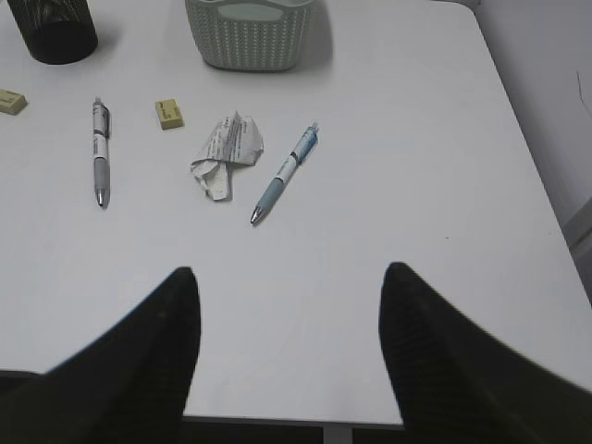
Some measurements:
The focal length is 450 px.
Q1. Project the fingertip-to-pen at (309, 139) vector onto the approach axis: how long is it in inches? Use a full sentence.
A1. Ignoring sideways offset, the pen at (309, 139) is ahead of the fingertips along the gripper's pointing direction by 13.9 in.

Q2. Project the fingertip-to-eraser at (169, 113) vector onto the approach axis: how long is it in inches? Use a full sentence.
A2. Ignoring sideways offset, the eraser at (169, 113) is ahead of the fingertips along the gripper's pointing direction by 14.7 in.

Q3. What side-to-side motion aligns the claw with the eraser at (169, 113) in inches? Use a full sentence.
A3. The lateral move that lines the hand up with the eraser at (169, 113) is 4.8 in left.

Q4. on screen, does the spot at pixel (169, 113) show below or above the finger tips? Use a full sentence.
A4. The spot at pixel (169, 113) appears above the finger tips in the shot.

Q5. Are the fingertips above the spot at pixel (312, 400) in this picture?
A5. Yes.

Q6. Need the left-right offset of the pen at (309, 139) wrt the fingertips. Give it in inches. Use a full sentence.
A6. Compared with the fingertips, the pen at (309, 139) sits off to the side by 0.9 in right.

